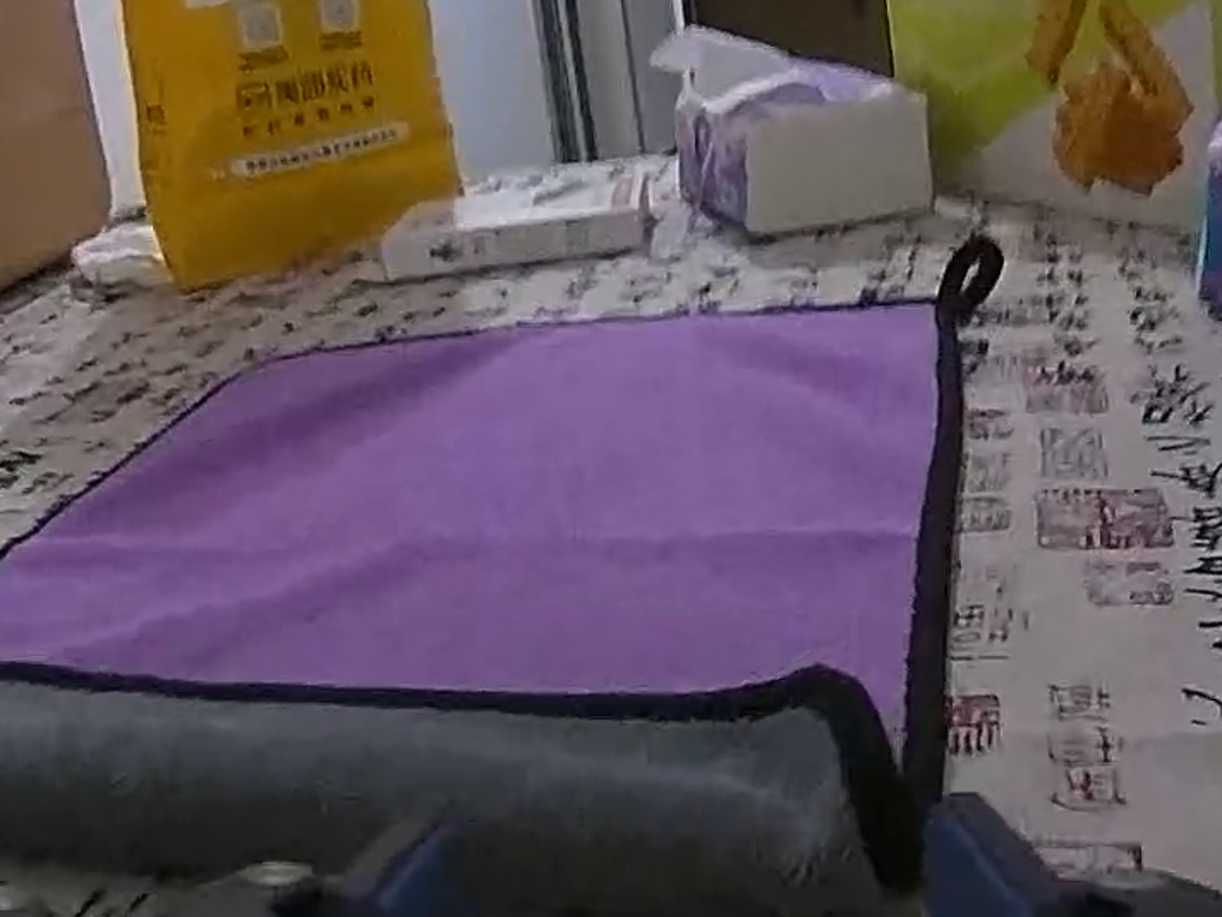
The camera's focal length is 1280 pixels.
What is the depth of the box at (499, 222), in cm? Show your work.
True span ≈ 13.6 cm
Opposite edges: (381, 239), (648, 201)
Apparent span = √((648 - 381)² + (239 - 201)²) = 270 px
Depth = focal length × true span / apparent span = 1280 × 13.6 / 270 = 64.5 cm
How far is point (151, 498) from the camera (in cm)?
39.0
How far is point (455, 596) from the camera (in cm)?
30.8
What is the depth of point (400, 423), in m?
0.423
